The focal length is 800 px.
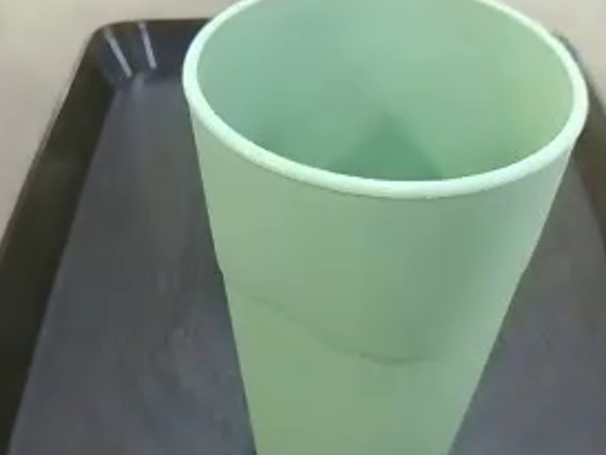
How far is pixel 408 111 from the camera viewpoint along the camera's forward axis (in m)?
0.221

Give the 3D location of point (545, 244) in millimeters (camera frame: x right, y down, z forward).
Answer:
(112, 7, 362)

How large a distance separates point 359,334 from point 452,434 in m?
0.080

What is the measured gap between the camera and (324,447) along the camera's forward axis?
21.2cm

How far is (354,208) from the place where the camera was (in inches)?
5.56

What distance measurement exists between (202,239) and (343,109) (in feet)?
0.513

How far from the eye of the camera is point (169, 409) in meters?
0.293

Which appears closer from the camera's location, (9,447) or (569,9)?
(9,447)

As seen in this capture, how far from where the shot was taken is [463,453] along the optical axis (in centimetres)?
28.0

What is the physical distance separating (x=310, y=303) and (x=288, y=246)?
0.053 feet

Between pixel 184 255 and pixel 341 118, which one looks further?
pixel 184 255

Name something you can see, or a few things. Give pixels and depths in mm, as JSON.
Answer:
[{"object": "green cup", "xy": [383, 233], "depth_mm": 145}]

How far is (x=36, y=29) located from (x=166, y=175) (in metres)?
0.201

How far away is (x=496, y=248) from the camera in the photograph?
0.155m

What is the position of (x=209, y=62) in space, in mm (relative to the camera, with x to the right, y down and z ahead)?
(-21, -37, 178)

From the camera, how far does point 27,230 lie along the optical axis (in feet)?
1.101

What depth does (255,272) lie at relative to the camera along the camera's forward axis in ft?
0.560
